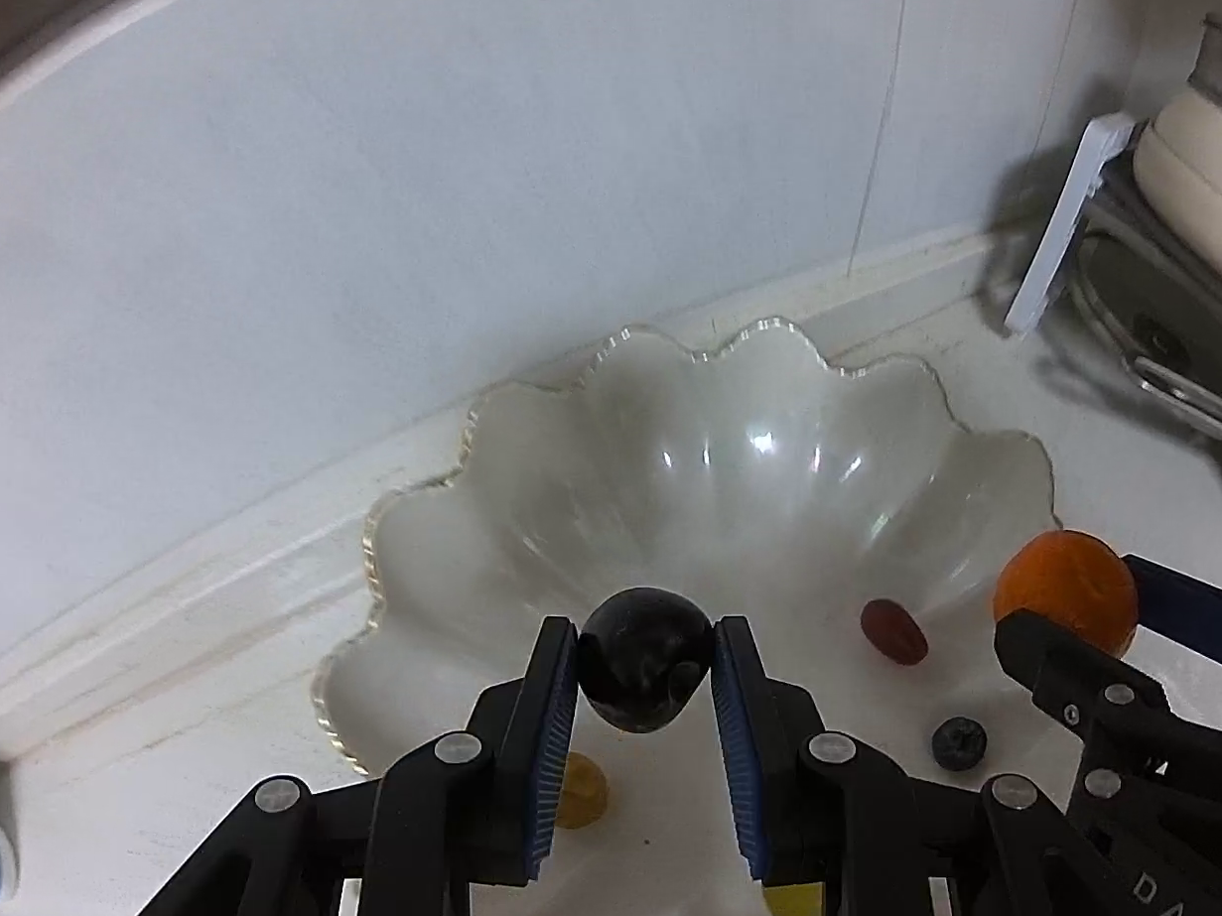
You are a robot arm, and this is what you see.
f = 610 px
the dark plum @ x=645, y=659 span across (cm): 2.6
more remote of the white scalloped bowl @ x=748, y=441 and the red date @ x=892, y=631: white scalloped bowl
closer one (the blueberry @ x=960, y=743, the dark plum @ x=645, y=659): dark plum
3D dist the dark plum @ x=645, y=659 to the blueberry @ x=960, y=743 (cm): 16.3
